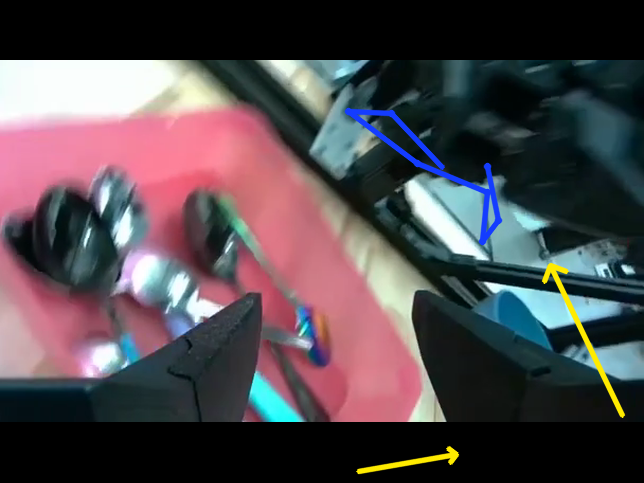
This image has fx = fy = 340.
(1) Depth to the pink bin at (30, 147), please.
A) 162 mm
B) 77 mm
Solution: A
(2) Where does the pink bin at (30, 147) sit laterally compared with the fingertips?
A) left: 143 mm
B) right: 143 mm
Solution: A
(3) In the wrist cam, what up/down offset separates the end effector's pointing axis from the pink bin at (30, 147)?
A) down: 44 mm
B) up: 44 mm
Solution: B
